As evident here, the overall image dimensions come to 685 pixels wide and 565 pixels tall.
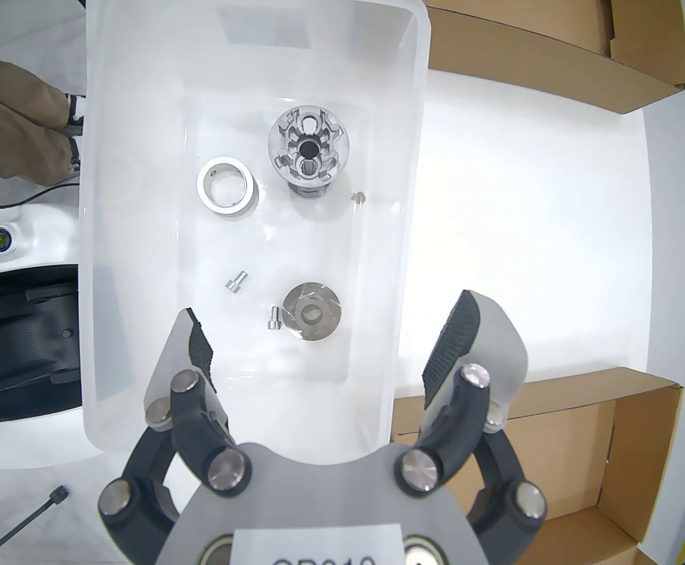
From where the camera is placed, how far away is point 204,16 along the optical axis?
0.155 metres

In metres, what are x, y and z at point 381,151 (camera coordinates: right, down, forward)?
(0.044, -0.123, 0.245)

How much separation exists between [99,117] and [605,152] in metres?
0.463

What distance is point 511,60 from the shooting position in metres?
0.206

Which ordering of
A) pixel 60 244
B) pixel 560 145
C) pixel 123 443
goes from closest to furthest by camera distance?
pixel 123 443, pixel 560 145, pixel 60 244

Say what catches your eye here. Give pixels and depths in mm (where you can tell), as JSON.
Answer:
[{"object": "clear bin", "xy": [94, 299]}, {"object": "flanged collar", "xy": [311, 318], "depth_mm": 241}]

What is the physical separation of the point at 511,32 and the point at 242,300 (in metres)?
0.321

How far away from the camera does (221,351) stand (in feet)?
0.820

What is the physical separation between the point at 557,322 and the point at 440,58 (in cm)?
29.2

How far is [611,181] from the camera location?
262 mm

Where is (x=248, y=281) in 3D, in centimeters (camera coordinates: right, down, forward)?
(-8.5, 0.3, 24.7)

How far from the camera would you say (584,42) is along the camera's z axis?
246 millimetres

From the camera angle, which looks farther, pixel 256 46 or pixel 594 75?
pixel 594 75

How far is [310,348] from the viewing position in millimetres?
256

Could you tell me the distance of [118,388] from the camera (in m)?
0.190

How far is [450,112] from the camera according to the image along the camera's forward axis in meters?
0.247

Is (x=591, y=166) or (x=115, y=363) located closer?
(x=115, y=363)

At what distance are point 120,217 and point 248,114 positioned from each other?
0.465 ft
